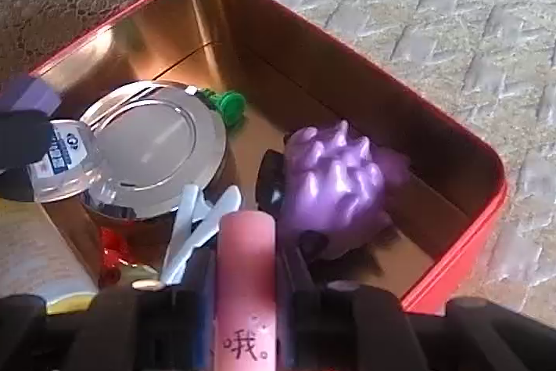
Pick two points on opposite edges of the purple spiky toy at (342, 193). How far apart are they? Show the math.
Physical size ~ 4.5 cm
Edge pixels: (285, 164), (389, 218)
Apparent size = sqrt((389 - 285)**2 + (218 - 164)**2) = 117 px
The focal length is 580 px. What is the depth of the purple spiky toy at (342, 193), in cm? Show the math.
Depth = focal length * physical size / apparent size = 580 * 4.5 / 117 = 22.3 cm
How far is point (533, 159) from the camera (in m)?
0.260
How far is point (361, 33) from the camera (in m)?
0.324
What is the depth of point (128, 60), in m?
0.286
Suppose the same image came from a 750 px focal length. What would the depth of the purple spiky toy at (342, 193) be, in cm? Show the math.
Depth = focal length * physical size / apparent size = 750 * 4.5 / 117 = 28.8 cm
